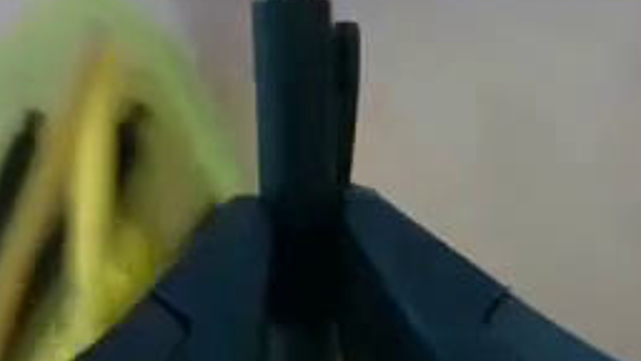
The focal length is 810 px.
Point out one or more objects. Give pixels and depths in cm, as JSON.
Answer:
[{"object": "black pen", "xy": [294, 119], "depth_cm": 10.0}]

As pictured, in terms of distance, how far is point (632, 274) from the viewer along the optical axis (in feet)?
0.738

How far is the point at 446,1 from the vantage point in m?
0.252

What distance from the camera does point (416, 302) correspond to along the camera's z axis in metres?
0.079

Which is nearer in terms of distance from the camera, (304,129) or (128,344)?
(128,344)

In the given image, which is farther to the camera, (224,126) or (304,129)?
(224,126)

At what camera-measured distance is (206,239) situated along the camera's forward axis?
9.2 centimetres

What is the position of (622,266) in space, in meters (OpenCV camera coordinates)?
(0.077, 0.022, 0.226)

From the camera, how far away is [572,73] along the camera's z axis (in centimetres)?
23.8

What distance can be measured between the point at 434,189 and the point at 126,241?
0.096 metres

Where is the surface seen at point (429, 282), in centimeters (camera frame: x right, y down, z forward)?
(1.0, 1.0, 8.3)

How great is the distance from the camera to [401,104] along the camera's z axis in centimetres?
25.0

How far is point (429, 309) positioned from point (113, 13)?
205mm

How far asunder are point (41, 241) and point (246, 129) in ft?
0.246

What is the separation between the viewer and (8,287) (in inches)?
9.93

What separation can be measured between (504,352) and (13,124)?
24.9cm

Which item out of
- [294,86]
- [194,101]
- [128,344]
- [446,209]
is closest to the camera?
[128,344]

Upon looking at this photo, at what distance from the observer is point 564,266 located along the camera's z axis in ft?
0.754
